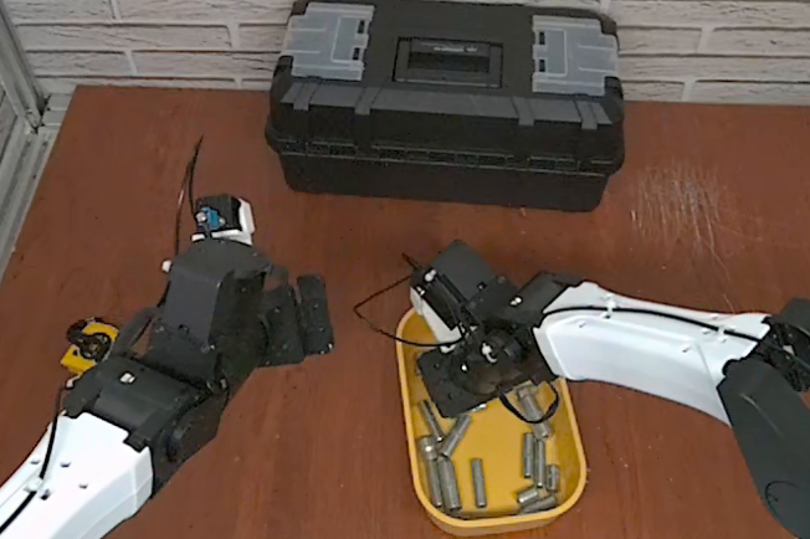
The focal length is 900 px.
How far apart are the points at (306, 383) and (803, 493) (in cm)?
57.0
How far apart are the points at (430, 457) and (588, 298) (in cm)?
31.3
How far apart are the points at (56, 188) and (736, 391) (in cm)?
90.7
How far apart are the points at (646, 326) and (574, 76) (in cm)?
45.8
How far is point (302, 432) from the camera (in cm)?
93.8
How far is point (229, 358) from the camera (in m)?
0.653
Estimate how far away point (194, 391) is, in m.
0.588
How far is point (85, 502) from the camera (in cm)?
50.8
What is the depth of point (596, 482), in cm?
90.7
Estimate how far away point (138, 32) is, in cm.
118.5
